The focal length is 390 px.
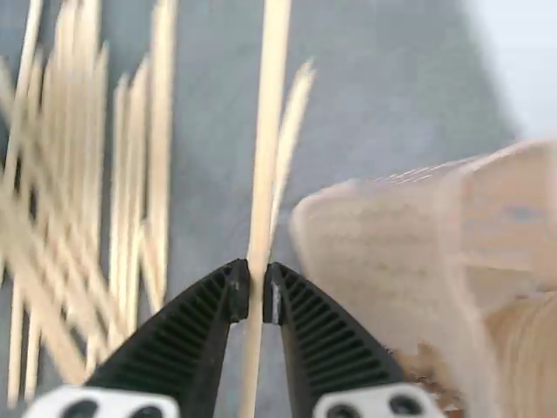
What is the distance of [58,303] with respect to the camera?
0.239 m

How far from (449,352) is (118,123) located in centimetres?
23.1

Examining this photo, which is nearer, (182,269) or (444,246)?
(444,246)

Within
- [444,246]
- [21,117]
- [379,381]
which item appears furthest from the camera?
[21,117]

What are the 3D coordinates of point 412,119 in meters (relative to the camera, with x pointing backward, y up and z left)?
(-0.348, 0.079, -0.111)

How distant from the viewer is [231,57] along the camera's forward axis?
0.937 ft

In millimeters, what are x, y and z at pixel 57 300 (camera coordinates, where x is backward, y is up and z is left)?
(-238, -55, 139)

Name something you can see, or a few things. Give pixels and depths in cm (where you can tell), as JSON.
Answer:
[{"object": "single wooden chopstick", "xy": [267, 131]}, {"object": "beige basket", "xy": [391, 253], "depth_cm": 19.8}]

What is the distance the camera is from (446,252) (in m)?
0.160

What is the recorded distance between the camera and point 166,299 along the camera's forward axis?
26.7cm

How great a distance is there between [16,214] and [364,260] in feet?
0.671

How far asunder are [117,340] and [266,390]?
113 millimetres

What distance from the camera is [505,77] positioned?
38.0 cm

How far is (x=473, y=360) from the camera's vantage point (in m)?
0.167

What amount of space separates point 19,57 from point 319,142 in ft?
0.676

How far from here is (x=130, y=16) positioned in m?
0.259

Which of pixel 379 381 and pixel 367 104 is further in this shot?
pixel 367 104

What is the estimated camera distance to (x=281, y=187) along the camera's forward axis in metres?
0.296
